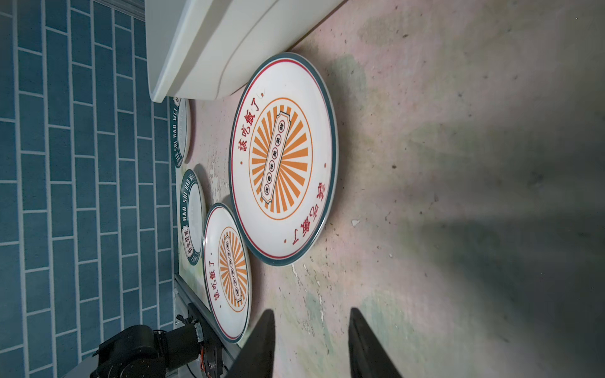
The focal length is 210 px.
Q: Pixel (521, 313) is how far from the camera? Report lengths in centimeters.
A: 9 centimeters
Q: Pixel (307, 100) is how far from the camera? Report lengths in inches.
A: 7 inches
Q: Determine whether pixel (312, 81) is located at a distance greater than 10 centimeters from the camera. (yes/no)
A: yes
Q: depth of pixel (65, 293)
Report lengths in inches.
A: 20 inches
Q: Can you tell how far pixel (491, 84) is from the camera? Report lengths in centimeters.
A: 10 centimeters
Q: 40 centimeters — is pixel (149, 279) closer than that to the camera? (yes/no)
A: no
